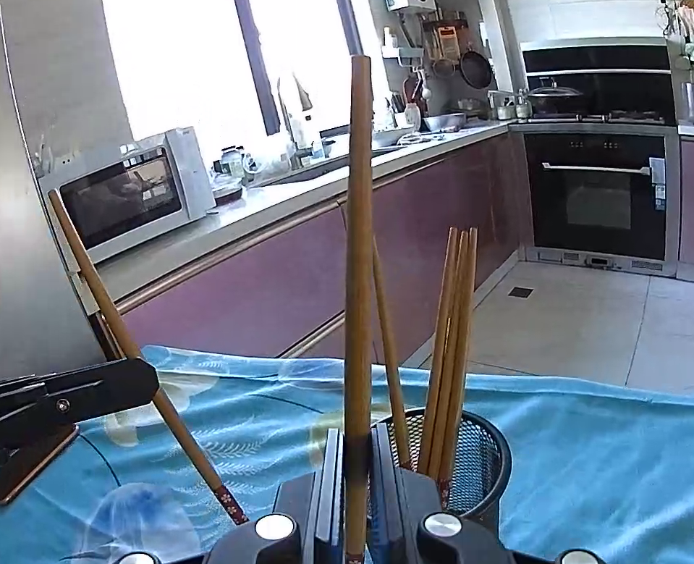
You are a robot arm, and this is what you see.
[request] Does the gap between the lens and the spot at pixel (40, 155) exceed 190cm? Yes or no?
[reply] no
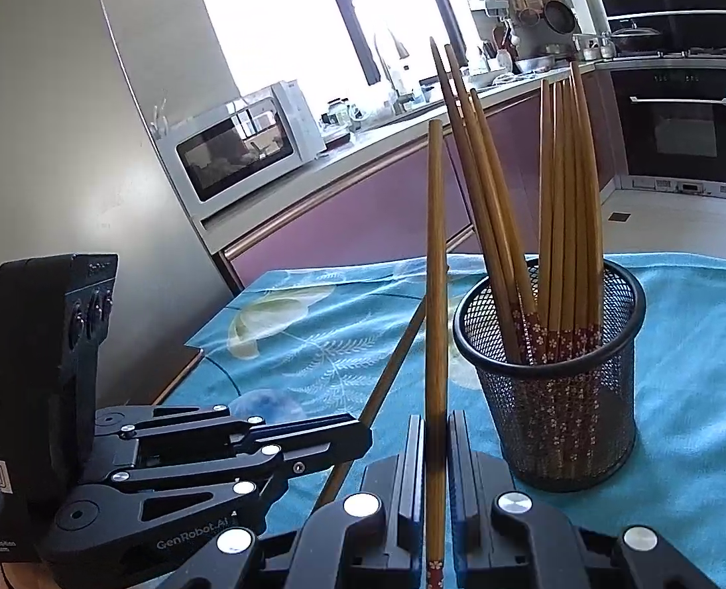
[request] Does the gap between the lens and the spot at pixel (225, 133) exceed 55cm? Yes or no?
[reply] yes
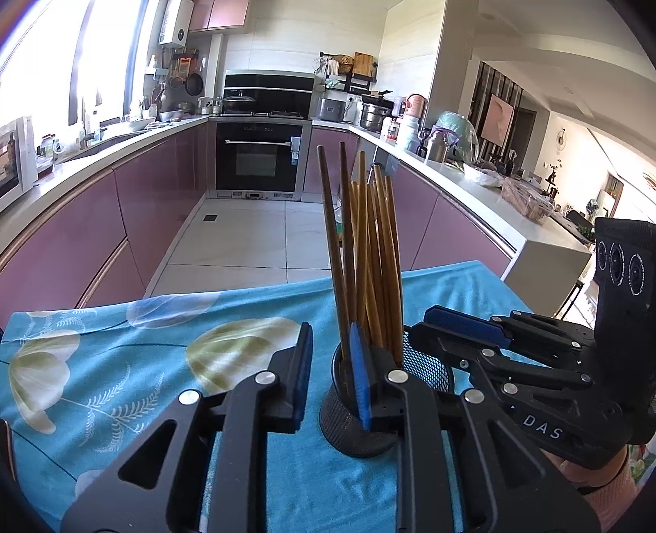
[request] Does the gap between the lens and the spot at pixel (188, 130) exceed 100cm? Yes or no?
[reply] yes
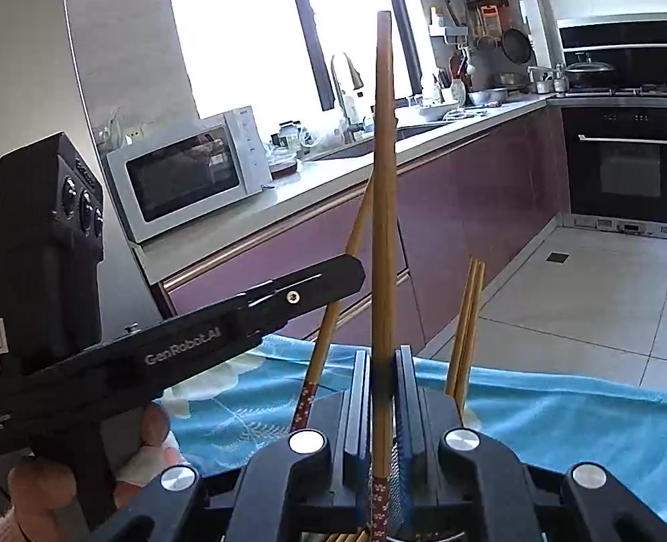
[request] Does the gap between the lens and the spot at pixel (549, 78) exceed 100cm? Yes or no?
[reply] yes
